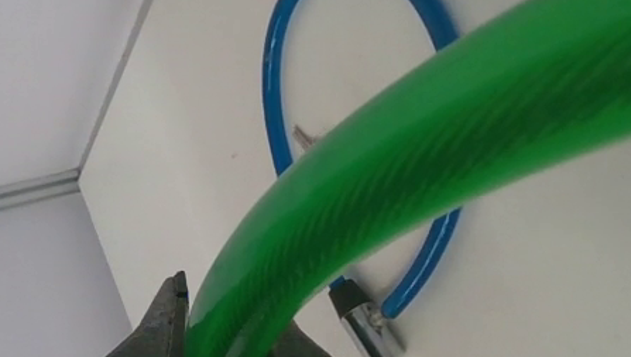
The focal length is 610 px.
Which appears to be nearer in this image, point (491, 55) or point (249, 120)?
point (491, 55)

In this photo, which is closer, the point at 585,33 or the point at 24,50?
the point at 585,33

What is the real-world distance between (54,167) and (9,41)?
0.333 metres

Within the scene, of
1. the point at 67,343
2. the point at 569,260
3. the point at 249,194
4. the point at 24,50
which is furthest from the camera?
the point at 67,343

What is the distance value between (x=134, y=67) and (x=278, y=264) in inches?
23.21

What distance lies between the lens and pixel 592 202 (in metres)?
0.282

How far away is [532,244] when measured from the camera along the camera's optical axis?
0.309m

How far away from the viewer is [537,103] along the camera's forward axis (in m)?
0.065

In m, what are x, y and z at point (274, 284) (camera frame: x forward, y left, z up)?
(0.084, 0.006, -0.015)

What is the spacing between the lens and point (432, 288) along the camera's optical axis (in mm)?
366

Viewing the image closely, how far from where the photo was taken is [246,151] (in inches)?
19.45

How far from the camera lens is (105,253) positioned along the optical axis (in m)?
0.865

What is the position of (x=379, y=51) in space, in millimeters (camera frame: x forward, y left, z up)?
(359, -34, 71)

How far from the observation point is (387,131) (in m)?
0.073

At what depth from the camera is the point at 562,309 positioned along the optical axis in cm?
30.4

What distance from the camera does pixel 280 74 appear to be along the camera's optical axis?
435 mm

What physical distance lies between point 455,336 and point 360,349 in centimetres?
6.6

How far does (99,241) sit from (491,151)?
3.071ft

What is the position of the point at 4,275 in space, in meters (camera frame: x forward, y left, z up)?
(0.832, 0.455, -0.142)

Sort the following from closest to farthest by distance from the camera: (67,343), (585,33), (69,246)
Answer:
(585,33) < (67,343) < (69,246)

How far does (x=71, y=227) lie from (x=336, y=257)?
0.918 m

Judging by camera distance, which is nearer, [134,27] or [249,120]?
[249,120]
